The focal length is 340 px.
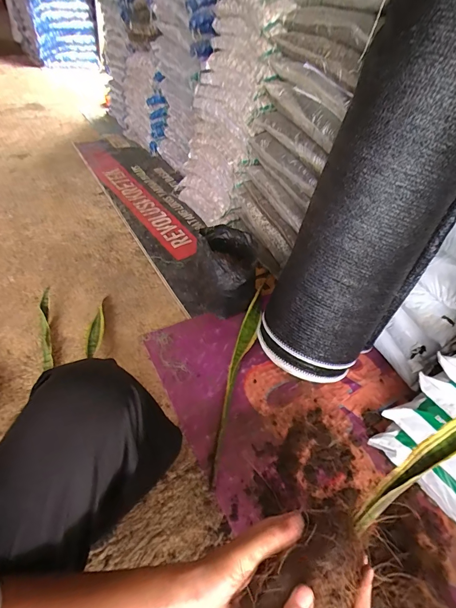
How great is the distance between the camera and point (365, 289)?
69.7cm

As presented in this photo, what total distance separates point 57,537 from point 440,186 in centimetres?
74.7

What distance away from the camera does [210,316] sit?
99.4 cm

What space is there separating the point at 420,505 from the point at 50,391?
2.523ft

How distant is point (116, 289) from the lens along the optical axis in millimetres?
1039

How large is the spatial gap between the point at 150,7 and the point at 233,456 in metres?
1.36

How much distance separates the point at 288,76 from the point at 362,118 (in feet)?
1.14

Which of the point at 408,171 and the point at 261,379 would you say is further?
the point at 261,379

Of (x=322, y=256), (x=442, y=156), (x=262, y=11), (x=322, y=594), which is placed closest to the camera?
(x=322, y=594)

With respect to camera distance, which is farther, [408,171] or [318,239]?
[318,239]

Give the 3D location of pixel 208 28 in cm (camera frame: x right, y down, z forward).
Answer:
(-6.0, -84.9, 105.1)

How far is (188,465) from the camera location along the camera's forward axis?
72.7 cm

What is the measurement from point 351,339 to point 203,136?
2.929 ft

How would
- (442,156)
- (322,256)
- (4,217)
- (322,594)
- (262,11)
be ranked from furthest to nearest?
1. (4,217)
2. (262,11)
3. (322,256)
4. (442,156)
5. (322,594)

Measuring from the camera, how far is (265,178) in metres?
1.05

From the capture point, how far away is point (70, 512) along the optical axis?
32.9 centimetres

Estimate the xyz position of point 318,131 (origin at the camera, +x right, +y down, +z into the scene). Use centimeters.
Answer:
(21.9, -41.7, 82.1)

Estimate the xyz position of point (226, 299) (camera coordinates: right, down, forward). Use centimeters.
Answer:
(-0.4, -1.2, 96.2)

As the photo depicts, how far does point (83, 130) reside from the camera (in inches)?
66.46

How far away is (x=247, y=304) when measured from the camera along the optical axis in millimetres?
994

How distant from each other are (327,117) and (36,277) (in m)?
0.92

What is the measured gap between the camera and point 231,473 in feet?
2.39

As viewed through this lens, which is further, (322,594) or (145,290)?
(145,290)
